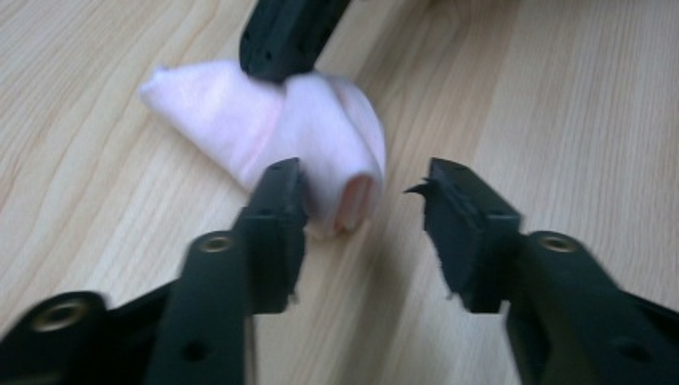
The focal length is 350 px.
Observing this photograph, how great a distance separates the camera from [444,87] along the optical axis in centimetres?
15.5

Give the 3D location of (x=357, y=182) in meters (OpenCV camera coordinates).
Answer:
(0.005, -0.003, 0.092)

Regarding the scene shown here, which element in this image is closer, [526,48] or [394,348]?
[394,348]

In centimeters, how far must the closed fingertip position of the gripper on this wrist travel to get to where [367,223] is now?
2.0

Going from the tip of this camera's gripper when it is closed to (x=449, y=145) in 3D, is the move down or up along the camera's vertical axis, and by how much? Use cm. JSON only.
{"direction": "up", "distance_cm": 2.6}

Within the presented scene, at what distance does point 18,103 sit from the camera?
6.37 inches

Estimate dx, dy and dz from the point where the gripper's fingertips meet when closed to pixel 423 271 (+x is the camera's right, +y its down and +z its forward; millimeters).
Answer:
(20, 22, 11)

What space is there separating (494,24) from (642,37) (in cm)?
6.7

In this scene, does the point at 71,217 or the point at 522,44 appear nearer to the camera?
the point at 71,217

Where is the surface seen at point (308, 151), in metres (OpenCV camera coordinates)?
(-0.008, -0.011, 0.097)

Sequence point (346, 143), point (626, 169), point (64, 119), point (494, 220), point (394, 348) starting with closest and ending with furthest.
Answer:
point (494, 220) < point (346, 143) < point (394, 348) < point (626, 169) < point (64, 119)

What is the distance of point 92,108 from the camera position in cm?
15.9

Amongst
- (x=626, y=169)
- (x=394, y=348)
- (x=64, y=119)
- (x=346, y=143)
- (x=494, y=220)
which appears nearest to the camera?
(x=494, y=220)

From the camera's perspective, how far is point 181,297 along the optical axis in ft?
0.180

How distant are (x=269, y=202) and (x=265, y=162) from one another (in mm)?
39

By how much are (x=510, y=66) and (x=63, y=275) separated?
0.670ft

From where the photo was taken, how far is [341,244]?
129mm

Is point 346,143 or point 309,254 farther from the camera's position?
point 309,254

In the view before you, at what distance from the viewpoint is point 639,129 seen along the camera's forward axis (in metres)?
0.142

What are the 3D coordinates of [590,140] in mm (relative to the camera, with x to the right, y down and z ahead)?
(104, -21, 141)

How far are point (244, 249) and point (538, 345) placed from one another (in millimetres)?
60

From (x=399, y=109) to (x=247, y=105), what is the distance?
6.6cm

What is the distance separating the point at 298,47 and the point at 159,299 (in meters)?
0.090

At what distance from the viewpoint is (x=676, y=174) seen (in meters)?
0.134

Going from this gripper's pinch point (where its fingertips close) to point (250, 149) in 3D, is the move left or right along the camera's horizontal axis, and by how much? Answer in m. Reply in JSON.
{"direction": "left", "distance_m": 0.040}

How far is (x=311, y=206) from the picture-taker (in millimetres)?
100

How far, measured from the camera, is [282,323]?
119 millimetres
